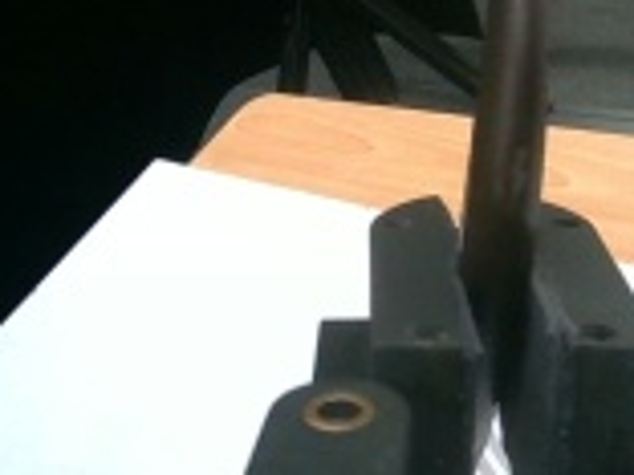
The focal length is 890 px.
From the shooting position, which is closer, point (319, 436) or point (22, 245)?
point (319, 436)

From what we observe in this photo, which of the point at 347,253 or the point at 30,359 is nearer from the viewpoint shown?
the point at 347,253

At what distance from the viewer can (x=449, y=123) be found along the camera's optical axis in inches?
21.55

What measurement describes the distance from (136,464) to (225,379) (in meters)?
0.058

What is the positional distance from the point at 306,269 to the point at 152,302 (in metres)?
0.099

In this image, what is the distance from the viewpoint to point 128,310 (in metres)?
0.523

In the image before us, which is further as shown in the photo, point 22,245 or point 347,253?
point 22,245

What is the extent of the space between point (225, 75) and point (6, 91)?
1.247ft

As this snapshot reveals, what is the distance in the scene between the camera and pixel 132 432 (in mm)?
454

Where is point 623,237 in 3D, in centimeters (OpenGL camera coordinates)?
(15.1, 0.0, -42.2)

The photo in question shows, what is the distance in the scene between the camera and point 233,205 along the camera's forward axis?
1.807ft

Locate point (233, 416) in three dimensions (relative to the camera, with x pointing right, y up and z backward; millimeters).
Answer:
(-39, -86, -430)

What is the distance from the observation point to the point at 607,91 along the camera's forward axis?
1411 millimetres

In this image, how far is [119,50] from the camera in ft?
4.274

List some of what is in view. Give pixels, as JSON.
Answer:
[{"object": "spatula", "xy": [501, 75]}]

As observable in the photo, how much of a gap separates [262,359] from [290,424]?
384 mm

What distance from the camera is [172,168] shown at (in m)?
0.606

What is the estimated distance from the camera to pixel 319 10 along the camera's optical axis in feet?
5.019
